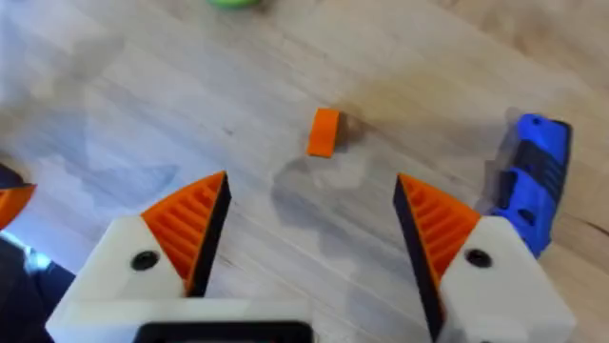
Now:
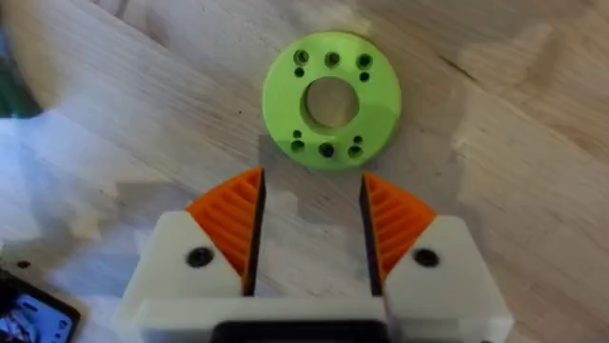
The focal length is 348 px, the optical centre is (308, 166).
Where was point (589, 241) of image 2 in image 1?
[425, 54]
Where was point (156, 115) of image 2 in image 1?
out of view
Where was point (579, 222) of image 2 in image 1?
[415, 39]
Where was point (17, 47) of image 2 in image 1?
out of view
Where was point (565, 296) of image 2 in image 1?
[420, 107]
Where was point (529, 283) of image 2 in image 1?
[391, 98]
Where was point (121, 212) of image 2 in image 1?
[75, 69]
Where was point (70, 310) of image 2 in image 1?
[18, 176]
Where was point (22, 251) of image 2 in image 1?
out of view
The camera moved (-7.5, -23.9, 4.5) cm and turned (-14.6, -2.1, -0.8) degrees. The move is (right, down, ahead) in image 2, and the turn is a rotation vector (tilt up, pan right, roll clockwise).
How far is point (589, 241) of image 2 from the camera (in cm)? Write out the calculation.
Same point in image 1: (425, 54)
Lens distortion: small
Corrected for the turn = (425, 54) rotated by (14.6, 2.1, 0.8) degrees = (458, -56)
Shift in y = -56 − 241 = -297 px
Pixels from centre = -56 − 166 = -222 px
Depth = (focal length × move down − pixels from centre × move ahead) ÷ shift = (348 × (-23.9) − (-222) × 4.5) ÷ (-297) = (-8317.2 − (-999)) ÷ (-297) = -7318.2 ÷ (-297) = 24.6 cm
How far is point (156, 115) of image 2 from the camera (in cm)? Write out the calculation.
Same point in image 1: out of view, so can't triangulate
Depth by eye ≈ 26.0 cm
